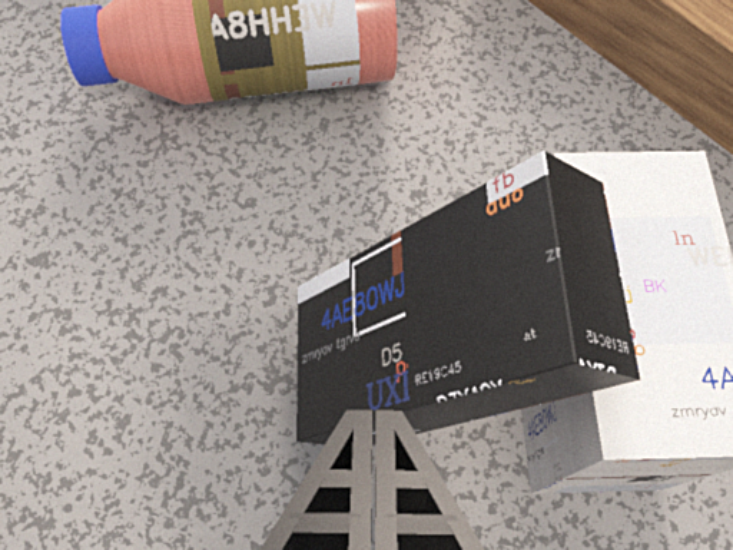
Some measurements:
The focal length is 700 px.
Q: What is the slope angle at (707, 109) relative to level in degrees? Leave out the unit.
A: 90
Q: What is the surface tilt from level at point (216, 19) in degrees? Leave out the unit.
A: 33
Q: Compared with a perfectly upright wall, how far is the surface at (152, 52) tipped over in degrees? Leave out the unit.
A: 31
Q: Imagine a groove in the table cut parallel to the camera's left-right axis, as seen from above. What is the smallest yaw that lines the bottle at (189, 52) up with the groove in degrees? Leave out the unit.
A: 9
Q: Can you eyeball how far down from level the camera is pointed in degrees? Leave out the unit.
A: 66
